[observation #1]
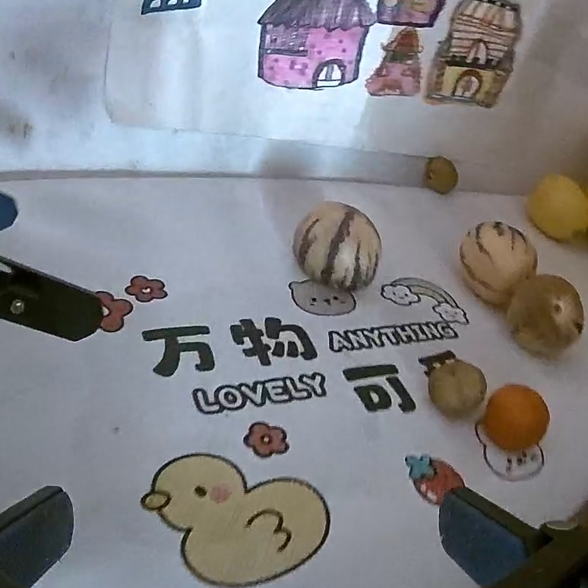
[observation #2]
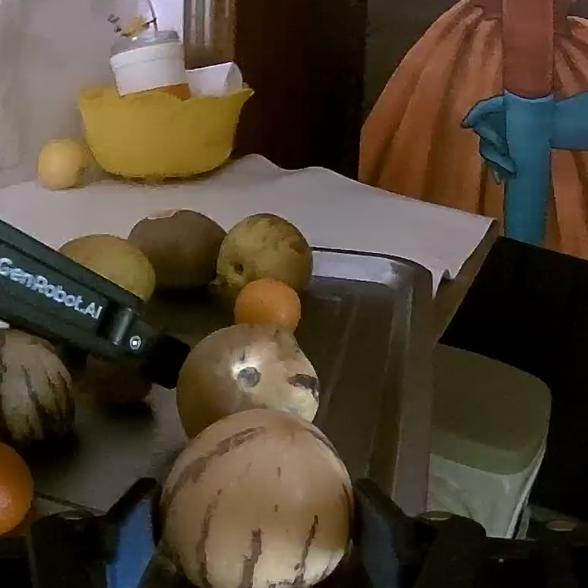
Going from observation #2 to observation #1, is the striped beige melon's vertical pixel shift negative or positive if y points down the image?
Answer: negative
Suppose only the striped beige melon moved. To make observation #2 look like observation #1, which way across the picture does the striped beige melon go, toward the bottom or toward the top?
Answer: toward the top
